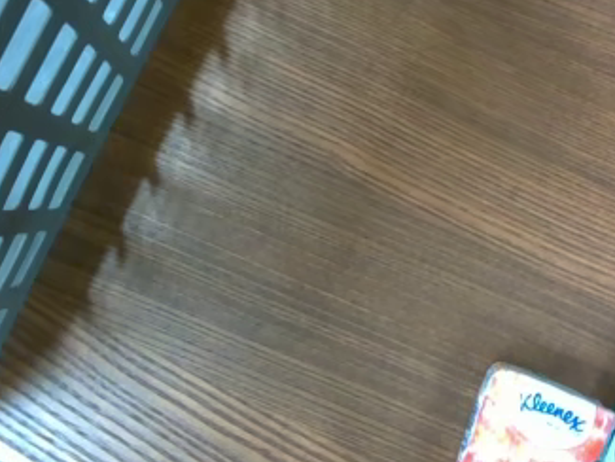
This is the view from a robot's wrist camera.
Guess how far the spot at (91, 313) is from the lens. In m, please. 0.306 m
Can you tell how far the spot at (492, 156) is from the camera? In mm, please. 299 mm
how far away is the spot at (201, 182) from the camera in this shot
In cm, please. 30.6 cm
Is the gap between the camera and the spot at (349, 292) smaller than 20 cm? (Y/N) N
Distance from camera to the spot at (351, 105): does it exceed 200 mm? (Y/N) Y
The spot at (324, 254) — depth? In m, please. 0.302 m
